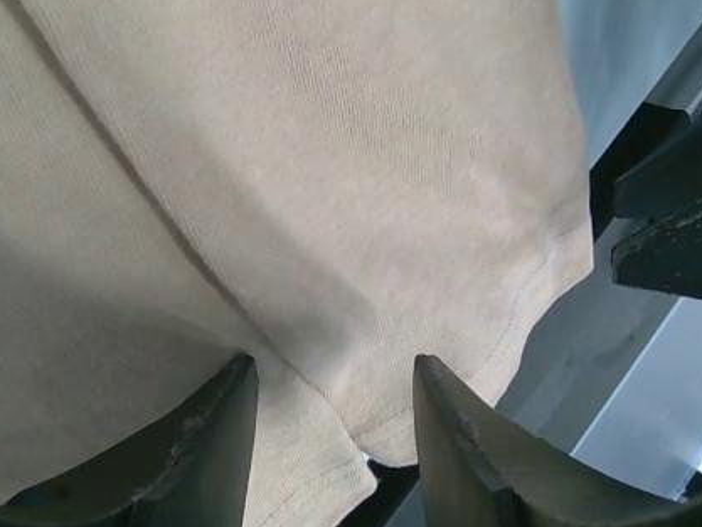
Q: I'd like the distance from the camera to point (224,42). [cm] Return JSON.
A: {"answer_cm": 11}
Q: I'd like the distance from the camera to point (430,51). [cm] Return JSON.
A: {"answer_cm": 15}
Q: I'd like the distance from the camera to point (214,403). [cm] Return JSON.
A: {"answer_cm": 11}
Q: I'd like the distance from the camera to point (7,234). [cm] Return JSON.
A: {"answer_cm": 10}
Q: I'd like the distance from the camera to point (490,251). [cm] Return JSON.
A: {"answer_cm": 19}
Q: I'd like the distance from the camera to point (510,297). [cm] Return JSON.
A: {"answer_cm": 20}
